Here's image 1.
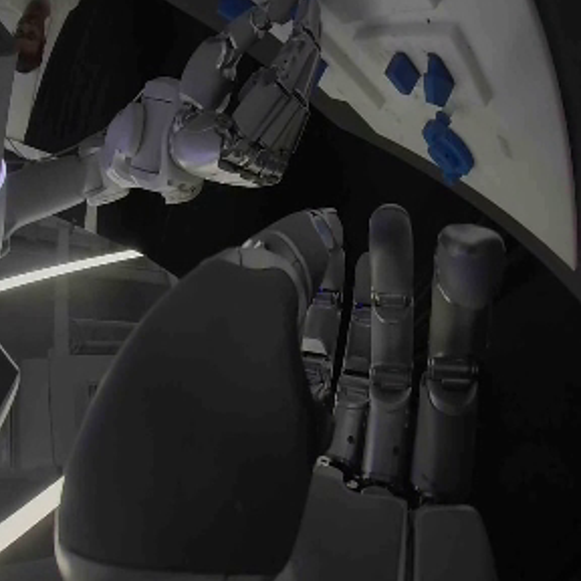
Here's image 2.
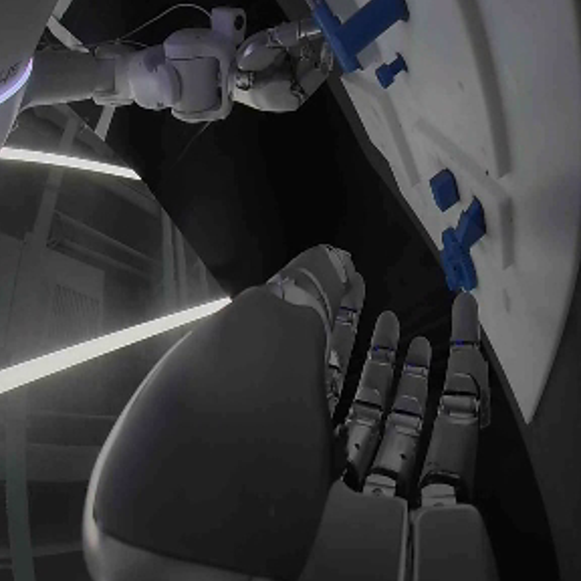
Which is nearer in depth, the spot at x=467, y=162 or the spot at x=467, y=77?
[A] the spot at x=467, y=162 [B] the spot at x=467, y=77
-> [B]
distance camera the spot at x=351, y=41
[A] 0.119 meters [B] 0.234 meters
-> [A]
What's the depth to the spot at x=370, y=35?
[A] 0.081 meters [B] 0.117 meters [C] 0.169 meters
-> [B]
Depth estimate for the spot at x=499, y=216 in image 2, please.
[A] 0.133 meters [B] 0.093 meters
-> [A]
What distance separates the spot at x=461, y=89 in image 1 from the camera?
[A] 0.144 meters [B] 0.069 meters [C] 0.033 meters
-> [A]
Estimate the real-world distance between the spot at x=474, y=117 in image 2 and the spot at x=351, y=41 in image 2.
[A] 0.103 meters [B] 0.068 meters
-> [B]
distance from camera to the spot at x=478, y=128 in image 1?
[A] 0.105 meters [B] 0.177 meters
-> [B]
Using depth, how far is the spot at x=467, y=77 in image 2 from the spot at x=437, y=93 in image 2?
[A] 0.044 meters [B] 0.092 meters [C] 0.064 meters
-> [A]
